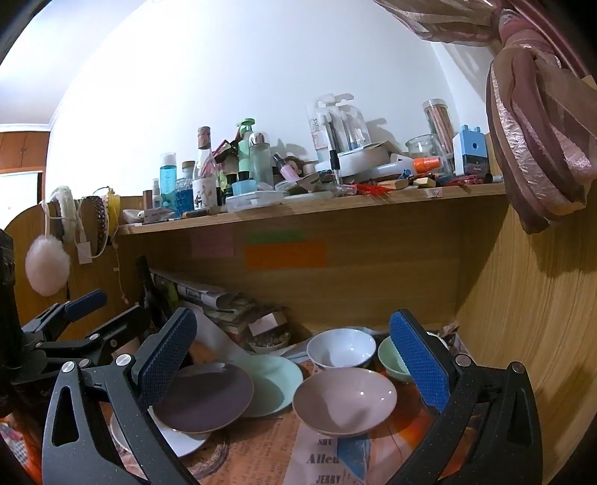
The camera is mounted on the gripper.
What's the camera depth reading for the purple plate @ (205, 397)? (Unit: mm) approximately 325 millimeters
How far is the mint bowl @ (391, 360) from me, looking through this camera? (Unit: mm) approximately 403 millimeters
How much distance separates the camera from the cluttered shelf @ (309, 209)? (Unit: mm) approximately 293 millimeters
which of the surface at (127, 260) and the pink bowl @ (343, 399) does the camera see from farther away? the surface at (127, 260)
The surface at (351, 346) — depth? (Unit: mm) approximately 473 millimeters
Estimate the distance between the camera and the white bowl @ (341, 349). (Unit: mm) approximately 481 millimeters
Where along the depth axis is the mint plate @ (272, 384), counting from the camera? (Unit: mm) approximately 397 millimeters
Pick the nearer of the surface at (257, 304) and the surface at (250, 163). the surface at (250, 163)
